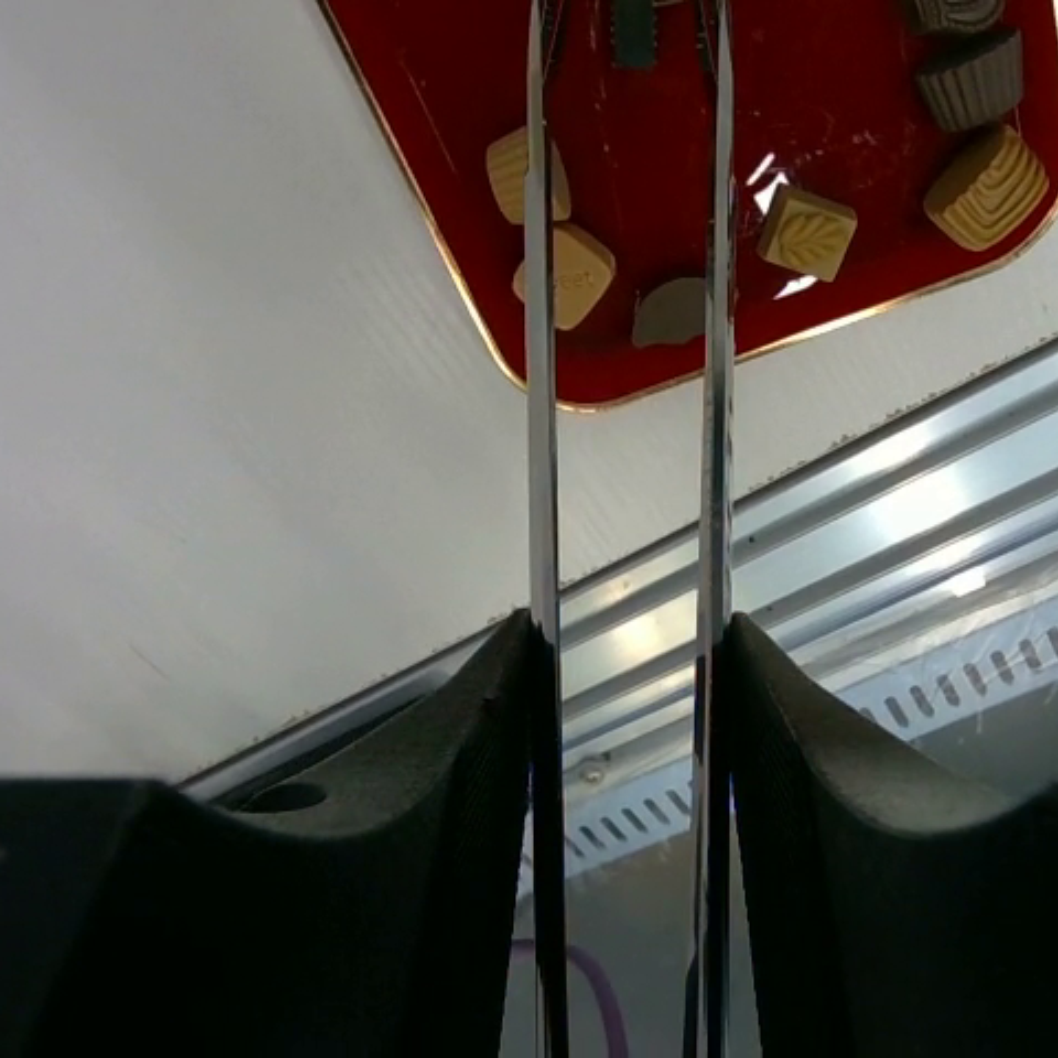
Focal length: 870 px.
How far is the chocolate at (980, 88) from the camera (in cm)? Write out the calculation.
Physical span ≈ 2.0 cm
Endpoints: (962, 44), (993, 120)
Apparent span = √((993 − 962)² + (120 − 44)²) = 82 px
Depth = focal length × physical span ÷ apparent span = 870 × 2.0 ÷ 82 = 21.2 cm
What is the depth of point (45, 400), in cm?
28.3
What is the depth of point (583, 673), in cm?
33.7
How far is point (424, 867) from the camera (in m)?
0.061
